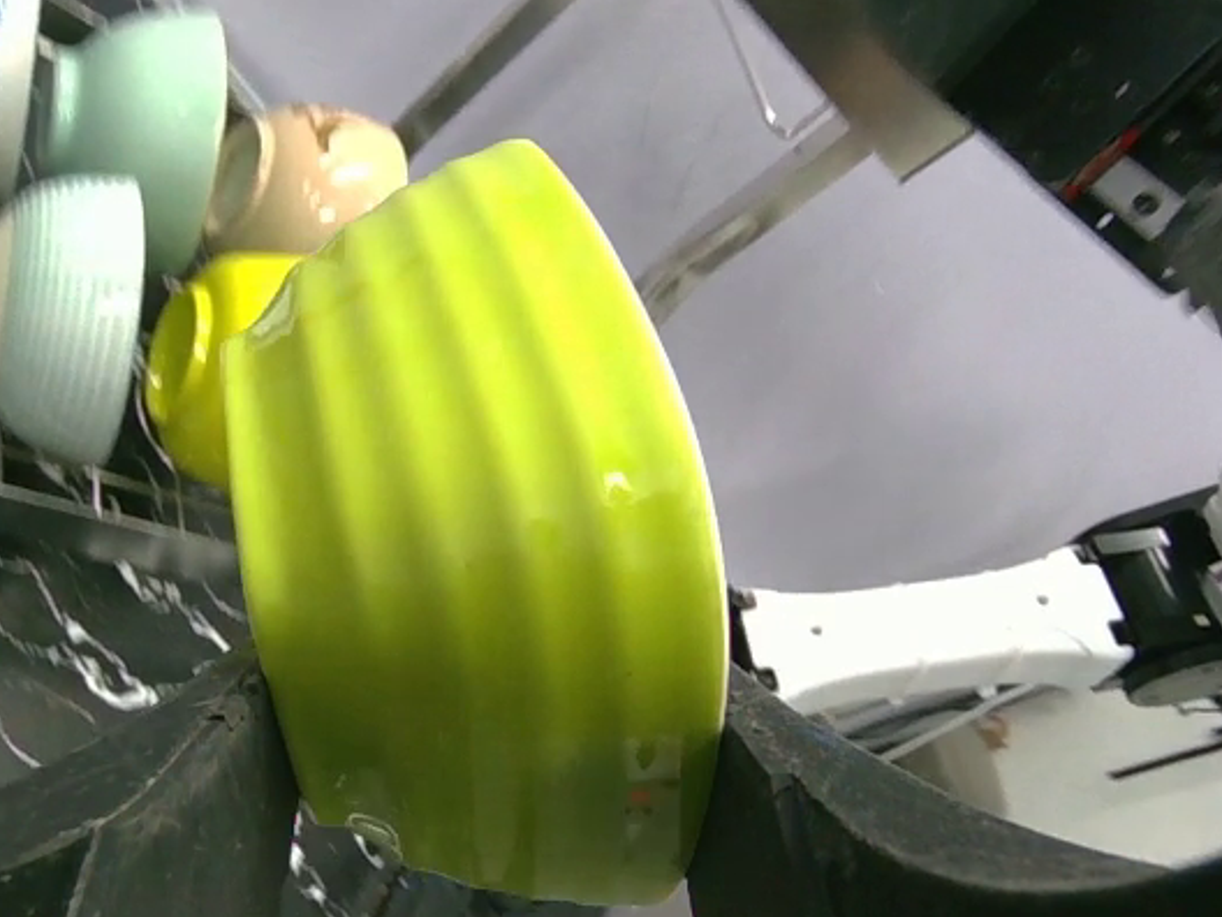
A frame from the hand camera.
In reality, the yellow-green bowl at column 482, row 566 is 0.05 meters wide.
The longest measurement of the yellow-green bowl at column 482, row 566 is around 0.09 meters.
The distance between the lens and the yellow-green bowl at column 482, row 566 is 0.10 meters.
